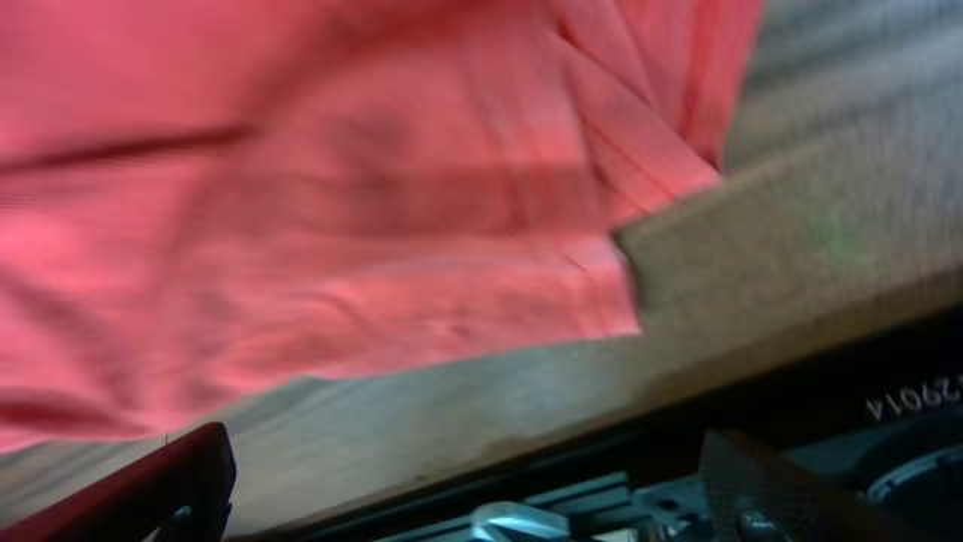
> distance left right from fingers to the red fabric near (x=322, y=182) (centimeters)? Positive means right.
-3.5
> How far forward until the jaws are level with the red fabric near (x=322, y=182) (centimeters)?
3.8
